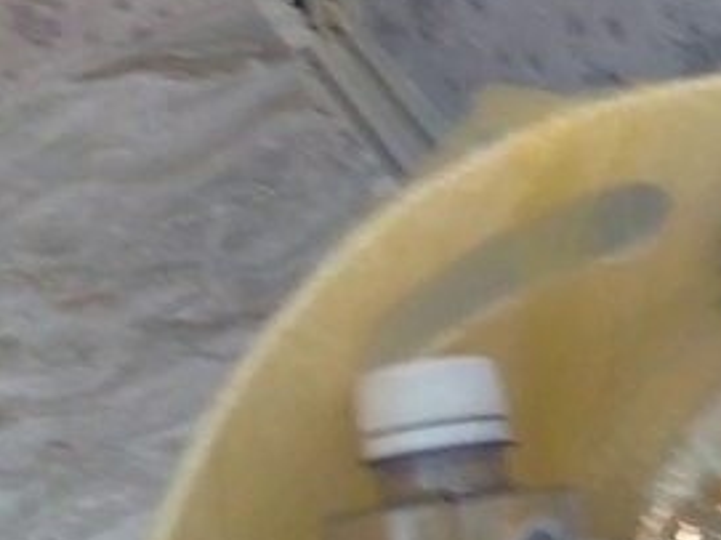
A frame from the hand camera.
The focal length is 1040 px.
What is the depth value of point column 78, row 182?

63.2 centimeters.

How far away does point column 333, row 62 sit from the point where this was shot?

68.3 centimeters.

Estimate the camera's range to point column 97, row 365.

55.2 centimeters.

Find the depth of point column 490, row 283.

24.6 centimeters.

